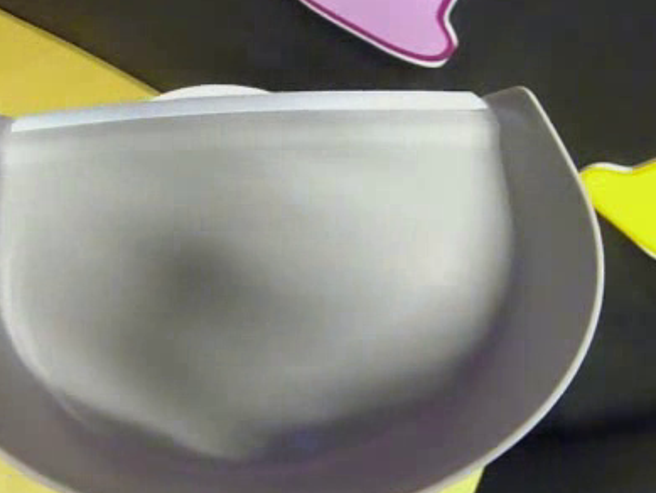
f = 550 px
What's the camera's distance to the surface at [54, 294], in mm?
That's 159 mm.

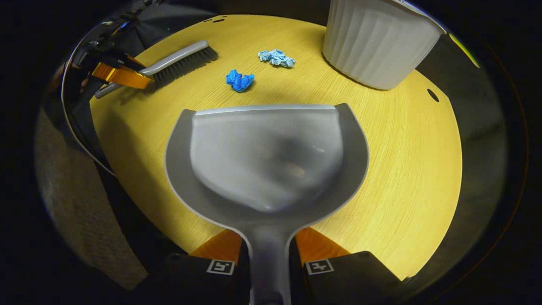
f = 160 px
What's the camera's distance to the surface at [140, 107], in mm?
That's 242 mm.

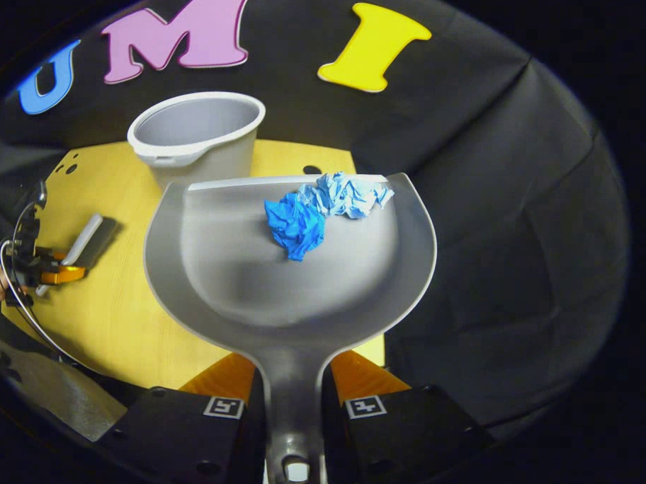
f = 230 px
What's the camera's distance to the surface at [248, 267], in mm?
That's 164 mm.

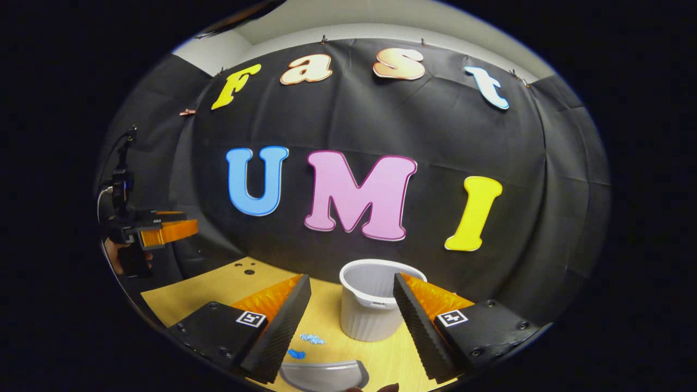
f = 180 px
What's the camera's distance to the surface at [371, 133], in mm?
That's 446 mm.

